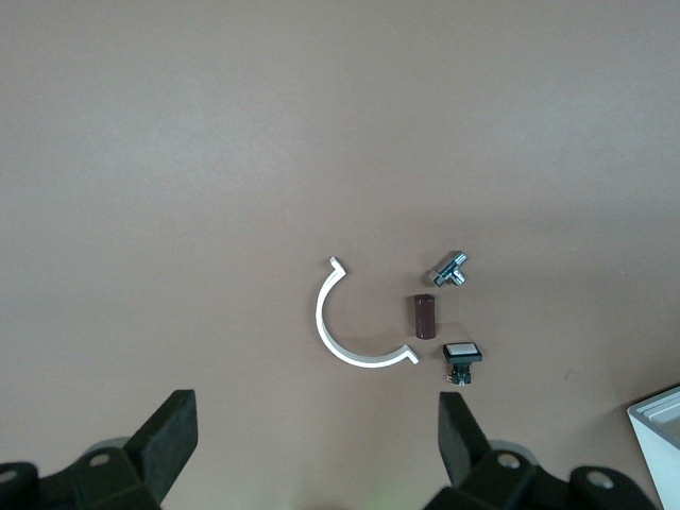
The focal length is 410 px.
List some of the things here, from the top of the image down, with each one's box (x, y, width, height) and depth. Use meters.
1. white curved plastic piece: [316, 257, 103, 111]; 0.587 m
2. dark brown cylinder: [414, 294, 22, 46]; 0.592 m
3. black electronic component: [443, 342, 39, 44]; 0.600 m

